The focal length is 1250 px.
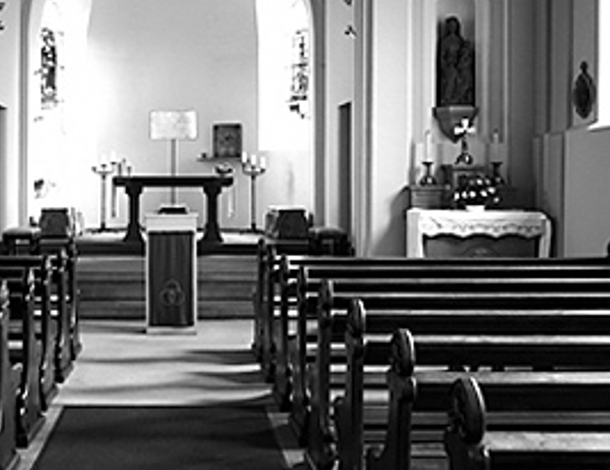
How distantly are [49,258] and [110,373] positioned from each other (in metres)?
1.29

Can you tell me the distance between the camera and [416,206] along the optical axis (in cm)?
1267

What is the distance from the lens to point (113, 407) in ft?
25.8

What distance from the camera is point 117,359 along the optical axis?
32.2 ft

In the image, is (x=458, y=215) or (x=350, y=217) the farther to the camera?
(x=350, y=217)

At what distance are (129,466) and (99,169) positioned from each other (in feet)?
46.7

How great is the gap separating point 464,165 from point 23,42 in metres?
6.75

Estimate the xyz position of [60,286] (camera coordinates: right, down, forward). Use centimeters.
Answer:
(-172, 36, 878)

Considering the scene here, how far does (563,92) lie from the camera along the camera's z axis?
12.1 metres

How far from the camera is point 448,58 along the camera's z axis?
42.5 ft

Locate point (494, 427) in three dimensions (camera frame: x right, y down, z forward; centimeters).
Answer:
(70, 71, 488)

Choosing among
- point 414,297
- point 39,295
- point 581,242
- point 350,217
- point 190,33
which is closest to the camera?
point 414,297

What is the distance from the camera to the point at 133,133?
2209 cm

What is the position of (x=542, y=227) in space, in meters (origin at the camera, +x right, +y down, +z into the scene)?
(2.22, -0.09, 12.09)

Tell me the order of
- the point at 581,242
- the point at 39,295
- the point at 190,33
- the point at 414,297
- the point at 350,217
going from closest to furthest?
the point at 414,297 < the point at 39,295 < the point at 581,242 < the point at 350,217 < the point at 190,33

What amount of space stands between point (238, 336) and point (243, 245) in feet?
20.5

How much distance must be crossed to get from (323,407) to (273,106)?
16.2 m

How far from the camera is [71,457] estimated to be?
653 centimetres

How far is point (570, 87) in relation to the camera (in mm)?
11925

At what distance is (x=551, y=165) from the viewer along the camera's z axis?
12353 millimetres

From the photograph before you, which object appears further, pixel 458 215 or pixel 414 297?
pixel 458 215

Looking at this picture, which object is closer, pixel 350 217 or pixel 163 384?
pixel 163 384

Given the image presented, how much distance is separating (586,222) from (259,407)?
4601 mm
